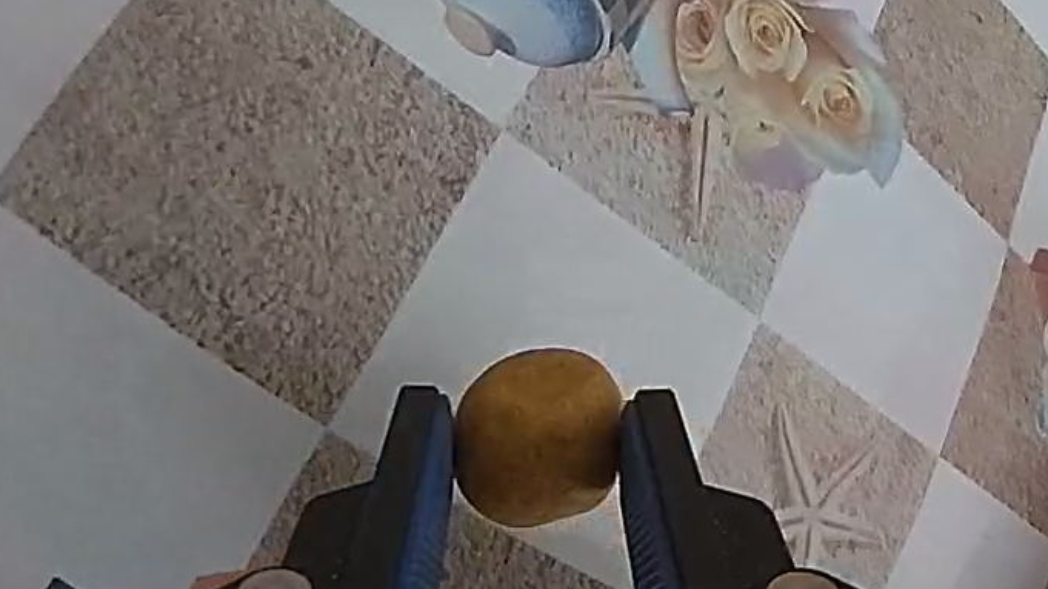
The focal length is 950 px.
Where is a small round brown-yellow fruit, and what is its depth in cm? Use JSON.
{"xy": [537, 425], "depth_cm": 12.2}
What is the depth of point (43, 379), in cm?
13.0
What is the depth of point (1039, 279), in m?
0.23
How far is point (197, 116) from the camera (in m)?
0.15
